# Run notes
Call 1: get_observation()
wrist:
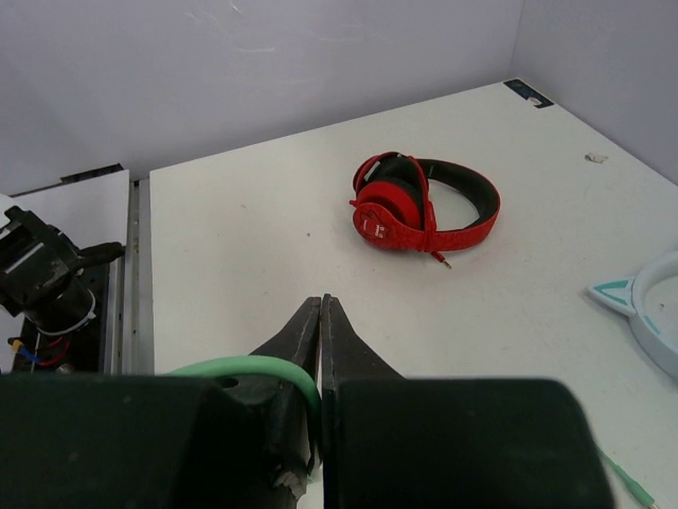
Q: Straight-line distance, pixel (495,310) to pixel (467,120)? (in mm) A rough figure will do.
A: Roughly 393 mm in a straight line.
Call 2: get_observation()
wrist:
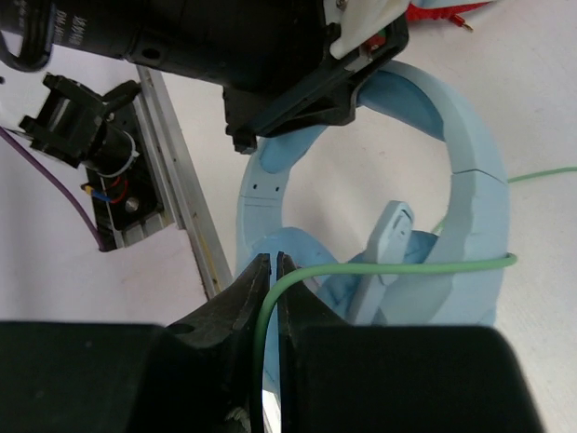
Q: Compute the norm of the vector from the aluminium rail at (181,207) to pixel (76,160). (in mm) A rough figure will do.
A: Just about 124 mm.
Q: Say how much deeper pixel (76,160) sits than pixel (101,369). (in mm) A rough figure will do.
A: 360 mm farther.
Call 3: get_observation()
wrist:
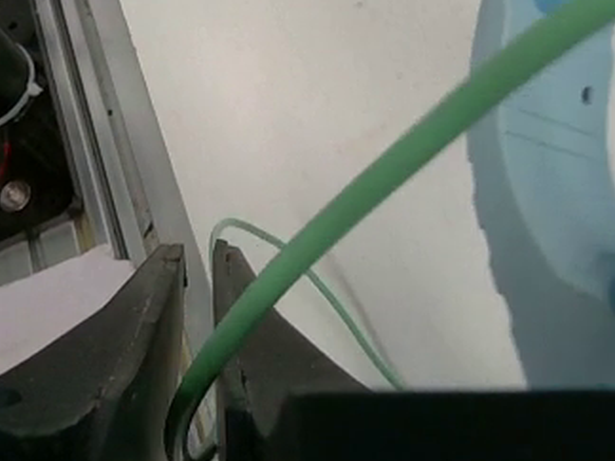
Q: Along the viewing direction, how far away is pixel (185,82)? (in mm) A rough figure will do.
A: That's 430 mm.
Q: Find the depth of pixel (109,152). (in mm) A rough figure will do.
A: That's 427 mm.
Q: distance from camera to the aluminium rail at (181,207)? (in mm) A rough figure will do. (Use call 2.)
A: I'd say 450 mm.
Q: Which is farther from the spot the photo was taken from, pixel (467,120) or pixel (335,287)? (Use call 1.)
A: It would be pixel (467,120).
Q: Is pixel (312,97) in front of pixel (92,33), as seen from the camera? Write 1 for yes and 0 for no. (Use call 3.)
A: 1
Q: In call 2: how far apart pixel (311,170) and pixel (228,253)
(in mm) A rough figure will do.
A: It comes to 131 mm.
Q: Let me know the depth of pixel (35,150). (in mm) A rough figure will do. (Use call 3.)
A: That's 422 mm.
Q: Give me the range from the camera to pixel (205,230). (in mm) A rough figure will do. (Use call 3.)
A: The camera is 392 mm from pixel (205,230).
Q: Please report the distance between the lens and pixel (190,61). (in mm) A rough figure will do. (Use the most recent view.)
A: Roughly 434 mm from the viewpoint.
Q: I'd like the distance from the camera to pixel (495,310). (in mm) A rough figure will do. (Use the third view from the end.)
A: Looks like 452 mm.
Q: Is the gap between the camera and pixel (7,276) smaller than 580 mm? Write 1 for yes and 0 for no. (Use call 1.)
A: 1
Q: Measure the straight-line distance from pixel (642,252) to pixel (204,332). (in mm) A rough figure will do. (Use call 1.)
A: Approximately 518 mm.
